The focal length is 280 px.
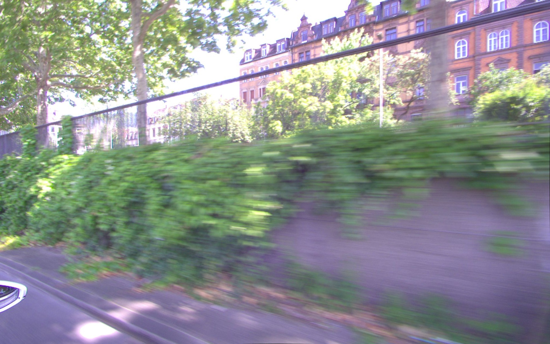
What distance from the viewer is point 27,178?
6214 mm

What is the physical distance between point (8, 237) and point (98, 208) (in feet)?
10.9

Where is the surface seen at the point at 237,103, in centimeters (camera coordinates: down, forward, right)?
(-96, 380, -51)

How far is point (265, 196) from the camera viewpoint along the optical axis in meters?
2.77

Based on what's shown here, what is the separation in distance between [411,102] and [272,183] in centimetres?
153

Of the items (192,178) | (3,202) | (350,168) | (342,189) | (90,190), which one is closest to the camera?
(350,168)

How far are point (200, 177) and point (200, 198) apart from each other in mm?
234

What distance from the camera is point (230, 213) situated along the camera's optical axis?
3.11 meters

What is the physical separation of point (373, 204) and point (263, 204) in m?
1.18

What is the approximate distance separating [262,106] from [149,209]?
79.8 inches

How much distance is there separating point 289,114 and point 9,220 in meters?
7.39

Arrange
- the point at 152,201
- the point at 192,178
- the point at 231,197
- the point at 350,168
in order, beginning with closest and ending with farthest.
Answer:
the point at 350,168
the point at 231,197
the point at 192,178
the point at 152,201

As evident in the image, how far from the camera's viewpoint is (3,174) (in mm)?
6729

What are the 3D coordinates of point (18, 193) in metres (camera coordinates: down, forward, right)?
(0.34, 5.99, -5.48)

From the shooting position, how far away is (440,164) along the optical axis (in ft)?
7.54

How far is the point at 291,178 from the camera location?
294cm

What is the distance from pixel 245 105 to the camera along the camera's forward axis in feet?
12.1

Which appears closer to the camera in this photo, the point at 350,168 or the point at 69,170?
the point at 350,168

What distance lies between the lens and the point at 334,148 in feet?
8.75

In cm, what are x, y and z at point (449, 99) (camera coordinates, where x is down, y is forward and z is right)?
(-143, 536, 332)

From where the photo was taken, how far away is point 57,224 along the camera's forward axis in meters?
5.47

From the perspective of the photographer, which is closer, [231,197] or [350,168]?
[350,168]

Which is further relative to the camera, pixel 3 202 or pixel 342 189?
pixel 3 202
